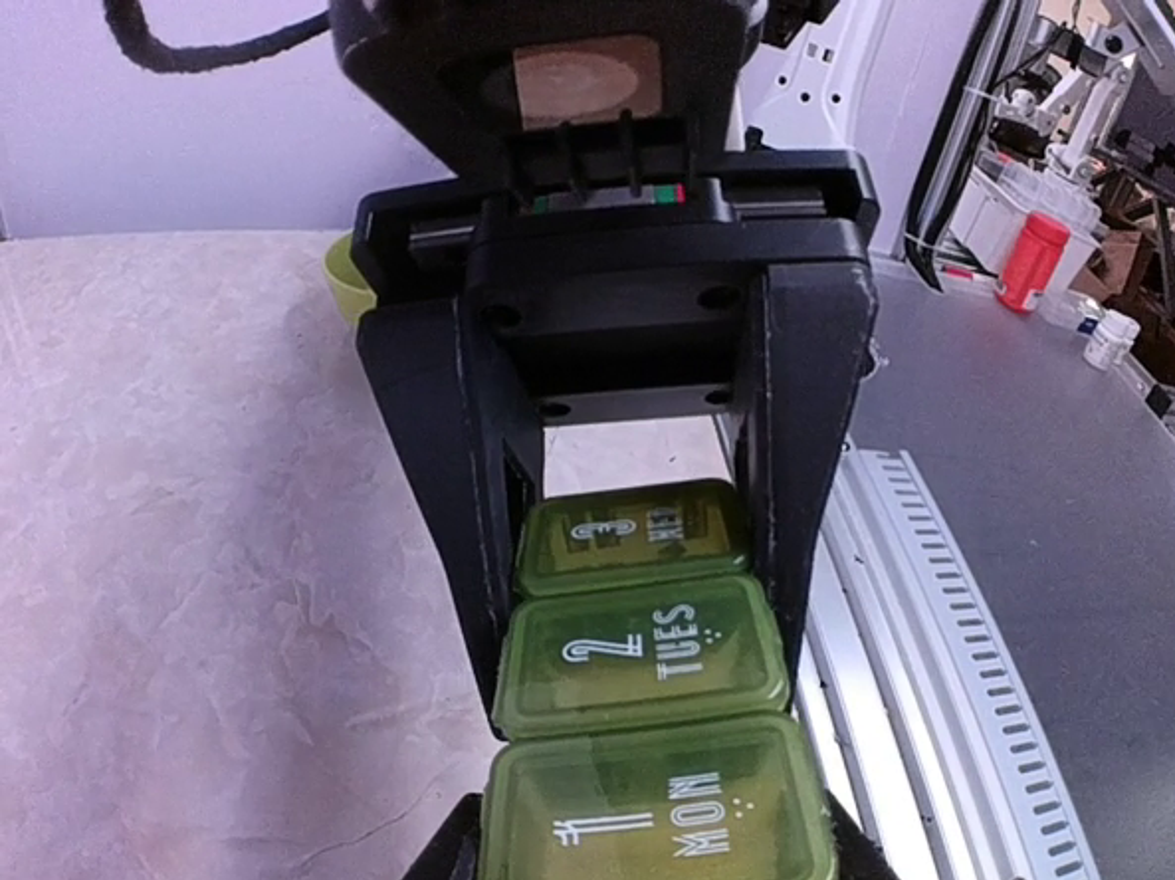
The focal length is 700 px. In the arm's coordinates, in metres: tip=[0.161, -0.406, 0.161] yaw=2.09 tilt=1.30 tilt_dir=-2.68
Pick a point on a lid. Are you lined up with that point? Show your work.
Lid: at (670, 831)
Going straight down, the gripper lands at: (644, 823)
Gap right in the image ≈ -0.001 m
Gap up in the image ≈ -0.011 m
Image right, in the arm's axes = (cos(yaw), sin(yaw)) = (cos(2.09), sin(2.09)) = (-0.496, 0.868)
Image up, in the arm's axes = (-sin(yaw), cos(yaw)) = (-0.868, -0.496)
Move = gap right × image right + gap up × image up = -0.001 × (-0.496, 0.868) + (-0.011) × (-0.868, -0.496) = (0.010, 0.005) m
New position = tip + move = (0.161, -0.406) + (0.010, 0.005) = (0.171, -0.401) m
Distance to move = √(0.010² + 0.005²) = 0.011 m
Lined up (within 0.02 m)? 0.011 < 0.02, so yes
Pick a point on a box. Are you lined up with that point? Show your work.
Box: at (648, 534)
Going straight down, the gripper lands at: (644, 823)
Gap right in the image ≈ -0.002 m
Gap up in the image ≈ 0.044 m
Image right, in the arm's axes = (cos(yaw), sin(yaw)) = (cos(2.09), sin(2.09)) = (-0.496, 0.868)
Image up, in the arm's axes = (-sin(yaw), cos(yaw)) = (-0.868, -0.496)
Move = gap right × image right + gap up × image up = -0.002 × (-0.496, 0.868) + 0.044 × (-0.868, -0.496) = (-0.037, -0.024) m
New position = tip + move = (0.161, -0.406) + (-0.037, -0.024) = (0.124, -0.430) m
Distance to move = √((-0.037)² + (-0.024)²) = 0.044 m
Lined up (within 0.02 m)? 0.044 ≥ 0.02, so no
